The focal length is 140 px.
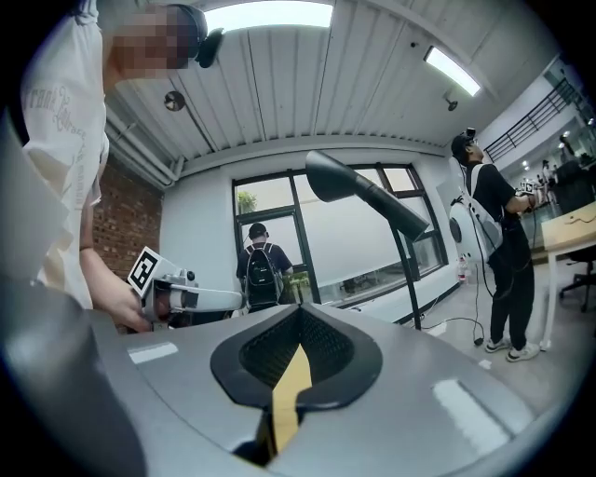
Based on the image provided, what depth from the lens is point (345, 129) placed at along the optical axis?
1.851 m

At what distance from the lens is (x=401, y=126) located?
5.729 feet

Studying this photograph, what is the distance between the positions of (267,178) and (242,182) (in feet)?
1.397

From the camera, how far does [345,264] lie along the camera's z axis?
1957 millimetres

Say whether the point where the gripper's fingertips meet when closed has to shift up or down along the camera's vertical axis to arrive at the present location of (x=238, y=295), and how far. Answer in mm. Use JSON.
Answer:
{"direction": "down", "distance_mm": 23}

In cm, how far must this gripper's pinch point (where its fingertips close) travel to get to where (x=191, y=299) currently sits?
14.4

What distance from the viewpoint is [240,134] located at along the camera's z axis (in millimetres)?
1646

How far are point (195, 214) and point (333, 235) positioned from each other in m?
2.033

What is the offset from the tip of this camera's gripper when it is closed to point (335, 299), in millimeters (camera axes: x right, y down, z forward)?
(524, 849, 1756)

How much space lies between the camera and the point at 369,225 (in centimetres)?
210.1

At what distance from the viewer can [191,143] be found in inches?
58.51

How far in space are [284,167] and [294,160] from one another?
20.4 cm

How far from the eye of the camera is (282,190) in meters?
2.157

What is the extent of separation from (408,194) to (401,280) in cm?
158.6

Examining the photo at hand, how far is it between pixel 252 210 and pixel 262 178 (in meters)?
0.570

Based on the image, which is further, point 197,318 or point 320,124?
point 320,124

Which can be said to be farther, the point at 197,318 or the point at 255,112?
the point at 255,112

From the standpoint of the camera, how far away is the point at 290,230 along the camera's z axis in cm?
201.1

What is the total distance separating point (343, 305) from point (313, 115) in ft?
8.659

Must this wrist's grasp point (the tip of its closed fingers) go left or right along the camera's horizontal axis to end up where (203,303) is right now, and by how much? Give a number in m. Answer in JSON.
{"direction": "left", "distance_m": 0.115}

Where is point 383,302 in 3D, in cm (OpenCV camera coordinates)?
(111.4, 88.1, 160.4)

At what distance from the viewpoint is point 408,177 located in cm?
245.4

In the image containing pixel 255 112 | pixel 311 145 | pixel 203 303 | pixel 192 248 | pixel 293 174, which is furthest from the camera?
pixel 293 174

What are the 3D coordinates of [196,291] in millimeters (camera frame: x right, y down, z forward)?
(-134, 72, 153)

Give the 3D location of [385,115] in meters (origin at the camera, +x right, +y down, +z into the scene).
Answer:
(1.326, -1.855, 1.571)

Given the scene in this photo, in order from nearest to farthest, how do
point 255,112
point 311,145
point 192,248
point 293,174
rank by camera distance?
point 255,112 < point 192,248 < point 311,145 < point 293,174

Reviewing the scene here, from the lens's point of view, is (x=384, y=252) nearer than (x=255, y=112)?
No
